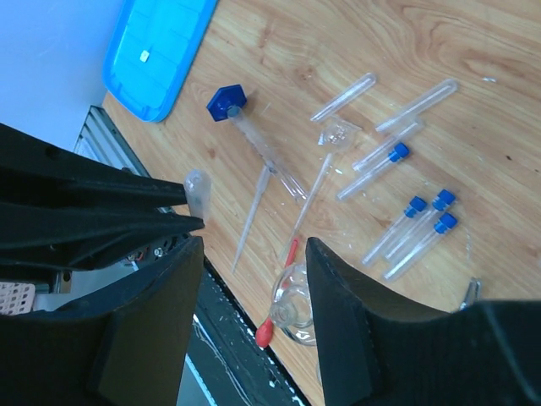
- camera-to-spot at pixel (292, 167) distance: 38.7cm.
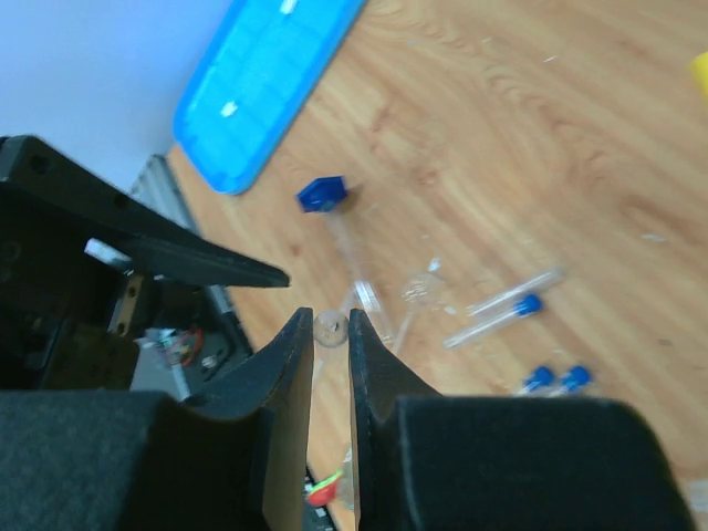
- camera-to-spot at pixel (226, 197) distance: 58.5cm.
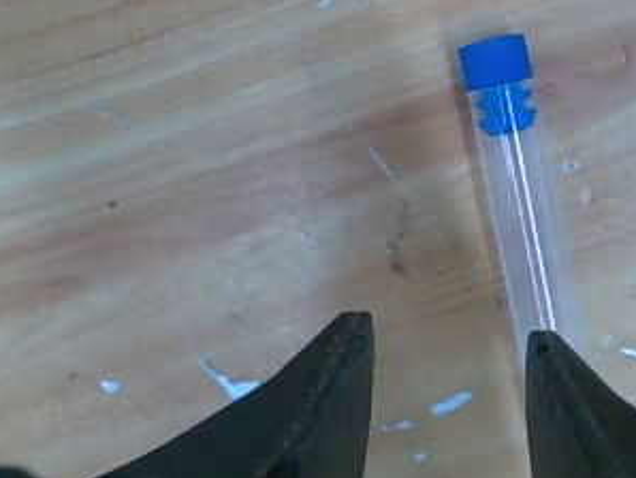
- camera-to-spot at pixel (295, 58) distance: 16.2cm.
